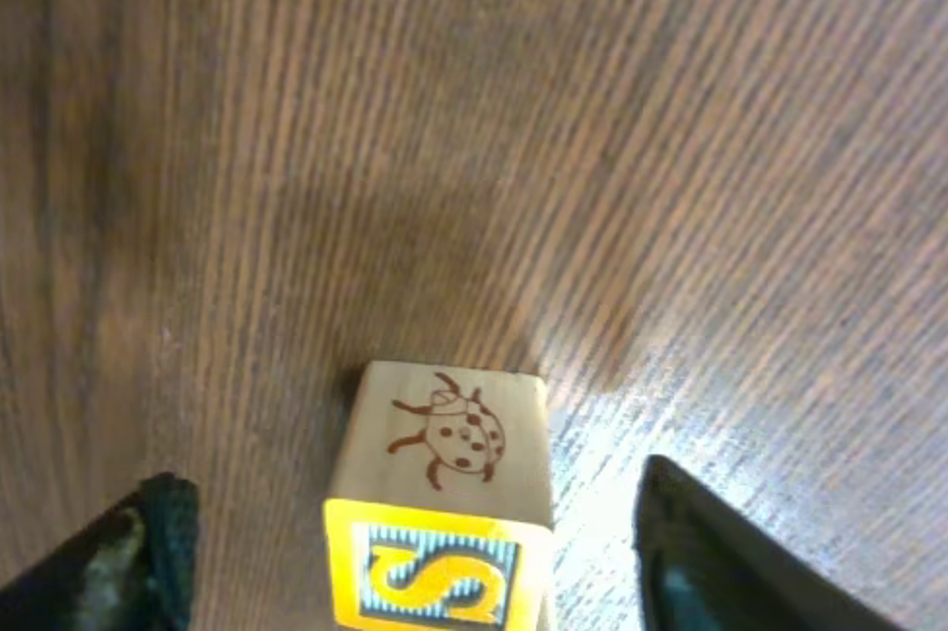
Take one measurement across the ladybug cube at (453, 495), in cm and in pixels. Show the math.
Real size ≈ 3.0 cm
Edge pixels: (331, 494), (550, 497)
Size in pixels = sqrt((550 - 331)^2 + (497 - 494)^2) = 219 px
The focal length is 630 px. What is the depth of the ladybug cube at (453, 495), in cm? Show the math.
Depth = focal length * real size / size in pixels = 630 * 3.0 / 219 = 8.6 cm
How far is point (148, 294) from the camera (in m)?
0.111
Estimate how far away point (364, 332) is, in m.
0.107
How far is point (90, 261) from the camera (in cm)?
10.9
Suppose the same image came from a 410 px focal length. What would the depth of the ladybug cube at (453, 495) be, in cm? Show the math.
Depth = focal length * real size / size in pixels = 410 * 3.0 / 219 = 5.6 cm
